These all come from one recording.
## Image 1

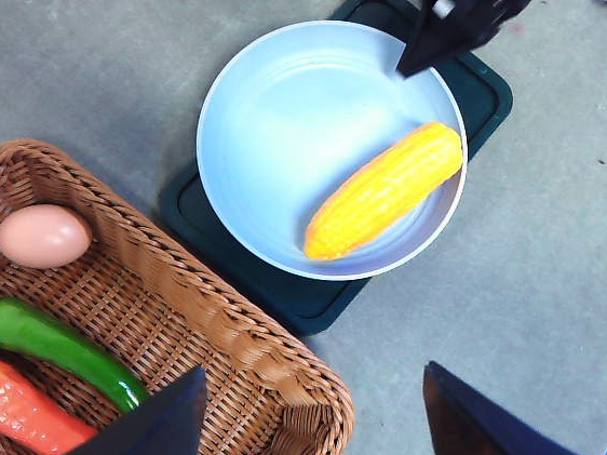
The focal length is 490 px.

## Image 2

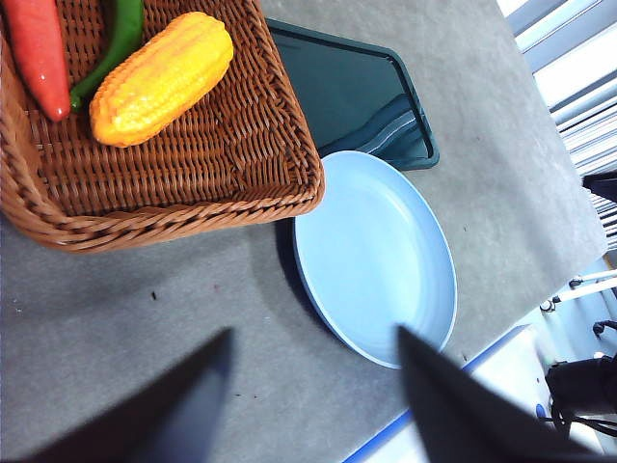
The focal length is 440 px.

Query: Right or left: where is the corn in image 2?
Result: left
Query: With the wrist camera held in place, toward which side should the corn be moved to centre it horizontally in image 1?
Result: left
